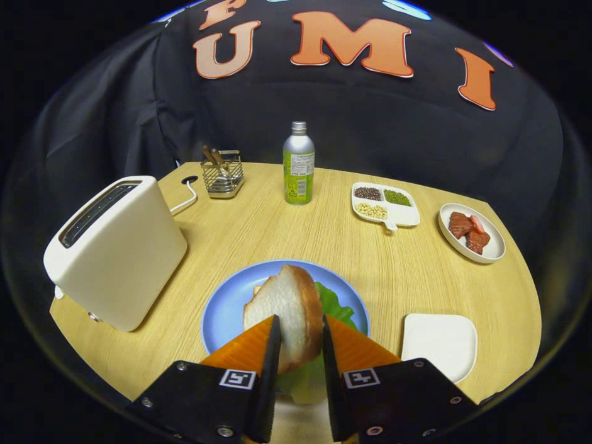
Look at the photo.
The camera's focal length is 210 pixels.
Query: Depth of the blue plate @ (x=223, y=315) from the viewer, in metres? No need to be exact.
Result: 0.23 metres.
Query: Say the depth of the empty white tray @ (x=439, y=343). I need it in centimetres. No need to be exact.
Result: 20 centimetres.
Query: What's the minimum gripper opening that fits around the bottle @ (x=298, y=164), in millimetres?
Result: 62 millimetres.
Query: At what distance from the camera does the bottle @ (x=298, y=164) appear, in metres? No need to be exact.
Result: 0.38 metres.
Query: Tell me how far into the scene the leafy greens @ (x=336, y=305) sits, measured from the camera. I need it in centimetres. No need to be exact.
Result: 24 centimetres.
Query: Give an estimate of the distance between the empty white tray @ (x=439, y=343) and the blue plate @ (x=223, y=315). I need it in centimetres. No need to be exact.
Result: 30 centimetres.
